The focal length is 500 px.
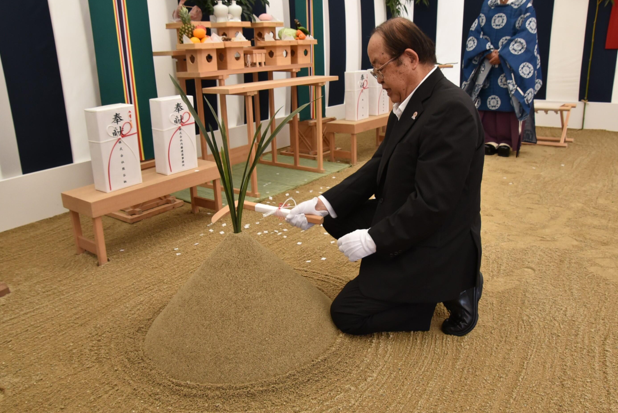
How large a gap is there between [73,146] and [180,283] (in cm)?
148

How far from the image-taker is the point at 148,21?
334 cm

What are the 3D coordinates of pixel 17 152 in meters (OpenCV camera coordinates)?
(-1.63, -0.30, 2.82)

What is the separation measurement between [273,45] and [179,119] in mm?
1270

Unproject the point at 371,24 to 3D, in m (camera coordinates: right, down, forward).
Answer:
(0.68, -2.00, 5.54)

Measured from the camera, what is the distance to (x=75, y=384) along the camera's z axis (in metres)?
1.52

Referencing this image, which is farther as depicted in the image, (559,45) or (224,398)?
(559,45)

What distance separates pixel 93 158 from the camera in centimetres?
238

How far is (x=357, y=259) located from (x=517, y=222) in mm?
1560

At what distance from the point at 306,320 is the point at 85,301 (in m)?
0.96

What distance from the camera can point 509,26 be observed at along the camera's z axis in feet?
13.3

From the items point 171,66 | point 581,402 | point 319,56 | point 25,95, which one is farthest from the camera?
point 319,56

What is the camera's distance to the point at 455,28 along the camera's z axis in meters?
5.70

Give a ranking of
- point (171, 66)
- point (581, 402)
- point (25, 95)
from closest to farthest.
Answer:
point (581, 402) < point (25, 95) < point (171, 66)

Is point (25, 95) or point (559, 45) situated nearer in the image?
point (25, 95)

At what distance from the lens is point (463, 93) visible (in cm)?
159

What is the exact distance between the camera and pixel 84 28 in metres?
3.02

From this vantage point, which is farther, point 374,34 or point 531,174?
point 531,174

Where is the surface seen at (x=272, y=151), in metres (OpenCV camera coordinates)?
(-0.29, -0.44, 4.08)

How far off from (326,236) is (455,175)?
120 centimetres

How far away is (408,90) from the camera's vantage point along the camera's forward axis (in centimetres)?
166

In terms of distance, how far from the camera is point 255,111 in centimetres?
415

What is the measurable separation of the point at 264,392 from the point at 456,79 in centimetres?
525
